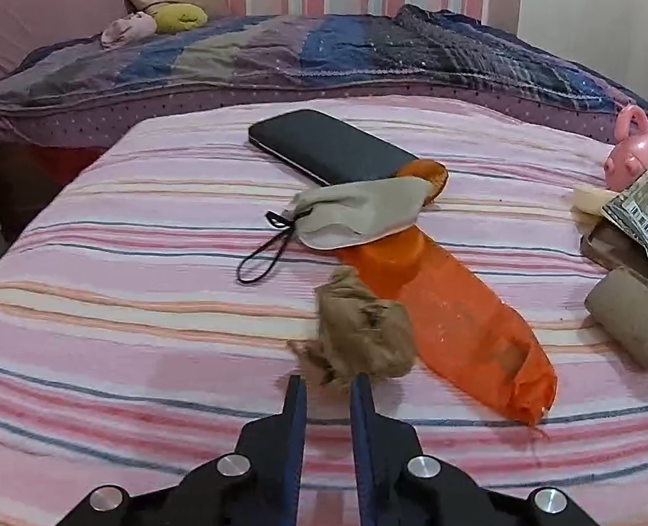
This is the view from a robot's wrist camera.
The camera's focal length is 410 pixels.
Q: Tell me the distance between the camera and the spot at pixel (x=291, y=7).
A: That's 2396 millimetres.
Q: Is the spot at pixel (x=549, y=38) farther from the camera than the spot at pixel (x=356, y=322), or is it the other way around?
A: The spot at pixel (x=549, y=38), it's more distant.
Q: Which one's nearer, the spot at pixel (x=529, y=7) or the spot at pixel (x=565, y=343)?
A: The spot at pixel (x=565, y=343) is closer.
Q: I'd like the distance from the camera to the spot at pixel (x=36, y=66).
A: Estimated at 1051 millimetres.
